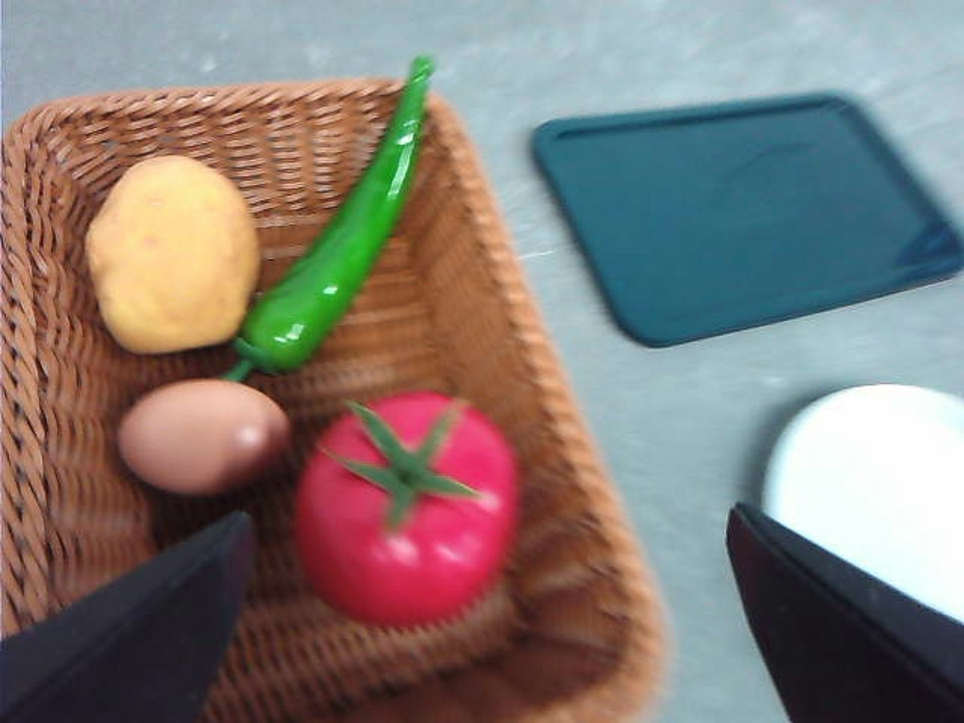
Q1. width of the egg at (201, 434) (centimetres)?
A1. 4.2cm

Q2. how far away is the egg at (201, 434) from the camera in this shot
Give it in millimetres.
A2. 251mm

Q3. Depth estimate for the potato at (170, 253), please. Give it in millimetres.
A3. 264mm

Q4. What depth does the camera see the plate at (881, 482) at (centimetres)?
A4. 34.9cm

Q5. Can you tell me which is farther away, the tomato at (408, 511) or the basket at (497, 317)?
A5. the basket

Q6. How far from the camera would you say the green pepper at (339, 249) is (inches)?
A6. 12.2in

